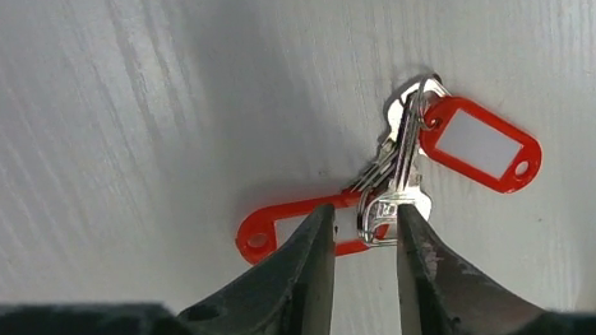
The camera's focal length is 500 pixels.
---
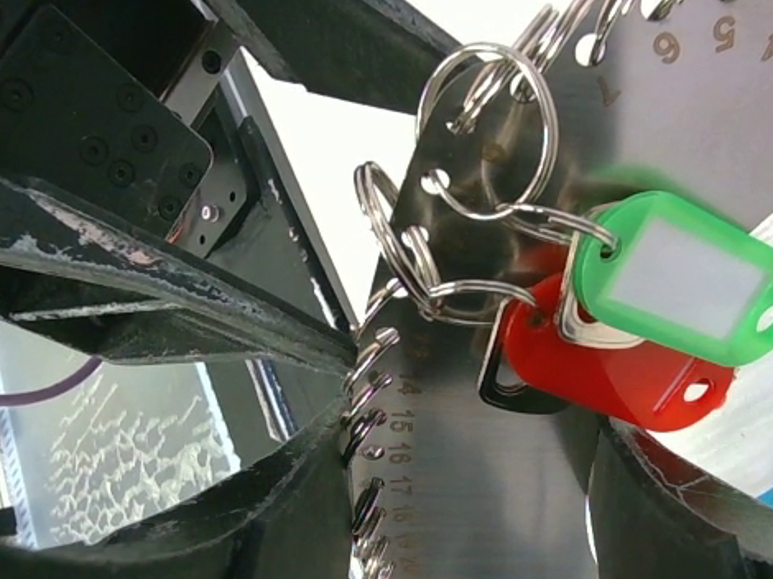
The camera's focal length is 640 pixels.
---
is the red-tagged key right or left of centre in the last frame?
right
